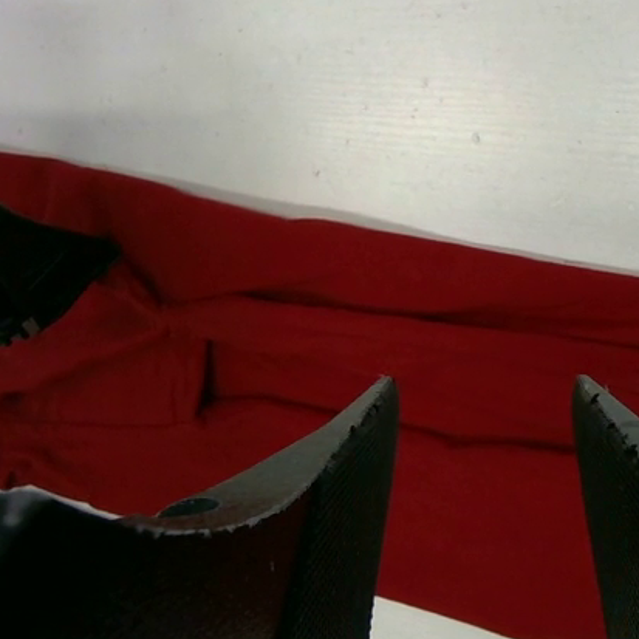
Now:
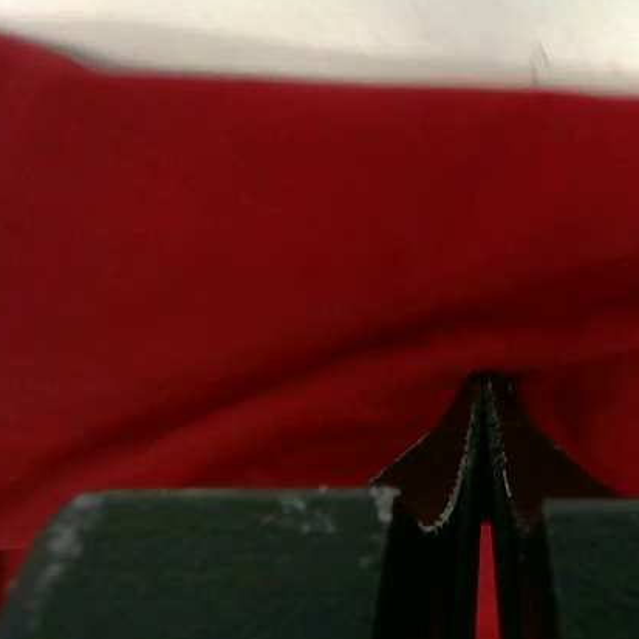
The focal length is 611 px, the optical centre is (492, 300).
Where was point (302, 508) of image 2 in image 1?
on the gripper
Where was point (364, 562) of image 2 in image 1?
on the gripper
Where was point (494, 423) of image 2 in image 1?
on the gripper
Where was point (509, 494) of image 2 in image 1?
on the gripper
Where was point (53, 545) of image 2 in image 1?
on the gripper
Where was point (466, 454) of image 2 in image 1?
on the gripper
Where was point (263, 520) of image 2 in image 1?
on the gripper
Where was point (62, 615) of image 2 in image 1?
on the gripper
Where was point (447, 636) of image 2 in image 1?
on the gripper
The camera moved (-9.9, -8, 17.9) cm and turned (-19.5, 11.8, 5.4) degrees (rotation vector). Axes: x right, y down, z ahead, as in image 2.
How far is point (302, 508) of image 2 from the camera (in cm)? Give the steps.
In image 1: it moves with the camera, so can't triangulate
Depth by eye ≈ 3.4 cm
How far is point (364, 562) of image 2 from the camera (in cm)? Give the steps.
In image 1: it moves with the camera, so can't triangulate
Depth by eye ≈ 3.2 cm
